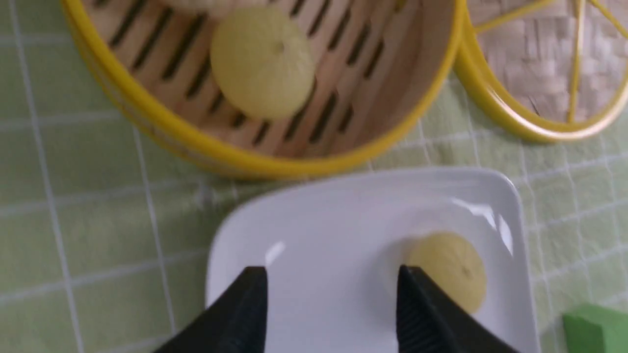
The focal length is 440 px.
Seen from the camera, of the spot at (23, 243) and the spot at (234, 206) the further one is the spot at (234, 206).
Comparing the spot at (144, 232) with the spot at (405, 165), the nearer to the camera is the spot at (144, 232).
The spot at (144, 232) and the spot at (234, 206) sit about five centimetres from each other.
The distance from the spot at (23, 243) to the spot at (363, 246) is nineteen centimetres.
